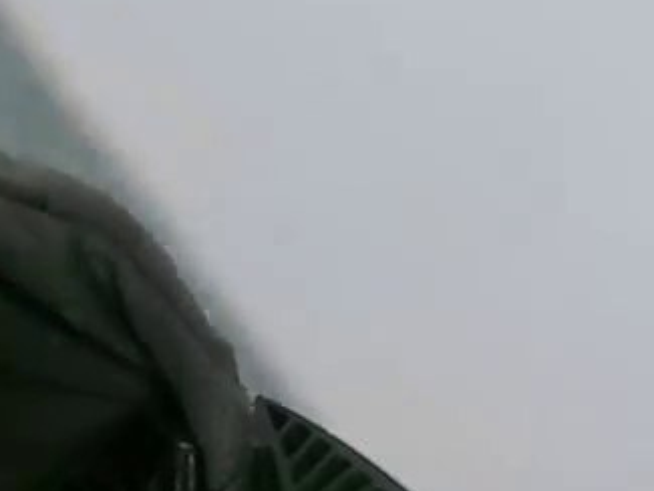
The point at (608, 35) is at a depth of 13.0 in.
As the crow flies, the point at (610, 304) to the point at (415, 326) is 3.3 in.
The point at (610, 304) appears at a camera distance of 14.7 in.
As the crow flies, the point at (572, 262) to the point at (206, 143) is 6.4 in.
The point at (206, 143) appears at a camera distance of 15.7 in.
